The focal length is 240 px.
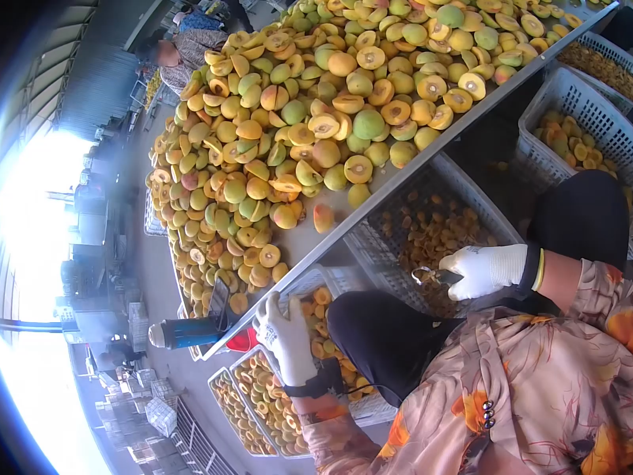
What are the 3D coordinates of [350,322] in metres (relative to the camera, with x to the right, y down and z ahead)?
(0.067, 0.175, 0.477)

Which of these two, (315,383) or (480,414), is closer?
(480,414)

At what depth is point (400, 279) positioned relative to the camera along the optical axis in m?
0.72

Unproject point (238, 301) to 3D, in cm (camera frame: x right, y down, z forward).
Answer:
(-24.5, 19.2, 70.9)

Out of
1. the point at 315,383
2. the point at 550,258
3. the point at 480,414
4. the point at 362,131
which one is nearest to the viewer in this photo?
the point at 480,414

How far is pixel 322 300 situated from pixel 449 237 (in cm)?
50.6

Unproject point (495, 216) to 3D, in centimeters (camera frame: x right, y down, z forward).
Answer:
(40.3, -5.3, 44.2)

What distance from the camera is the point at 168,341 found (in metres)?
0.61

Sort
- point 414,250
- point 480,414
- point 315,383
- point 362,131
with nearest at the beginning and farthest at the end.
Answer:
point 480,414 < point 315,383 < point 362,131 < point 414,250

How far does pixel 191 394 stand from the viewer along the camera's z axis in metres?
1.98

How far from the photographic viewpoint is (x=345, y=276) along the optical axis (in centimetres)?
82.5

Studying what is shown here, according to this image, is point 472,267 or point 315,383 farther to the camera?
point 315,383

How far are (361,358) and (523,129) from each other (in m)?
0.66

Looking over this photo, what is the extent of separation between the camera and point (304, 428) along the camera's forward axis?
32.3cm

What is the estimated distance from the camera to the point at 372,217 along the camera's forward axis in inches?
36.64

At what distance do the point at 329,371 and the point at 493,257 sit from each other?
33.5 cm

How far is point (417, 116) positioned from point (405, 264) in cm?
52.6

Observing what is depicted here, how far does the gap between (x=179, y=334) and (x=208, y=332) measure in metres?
0.10

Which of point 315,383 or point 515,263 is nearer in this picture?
point 515,263

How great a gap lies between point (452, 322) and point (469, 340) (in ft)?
0.57

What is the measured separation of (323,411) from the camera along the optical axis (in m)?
0.33

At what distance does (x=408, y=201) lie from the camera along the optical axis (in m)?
0.83

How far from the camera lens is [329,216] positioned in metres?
0.51
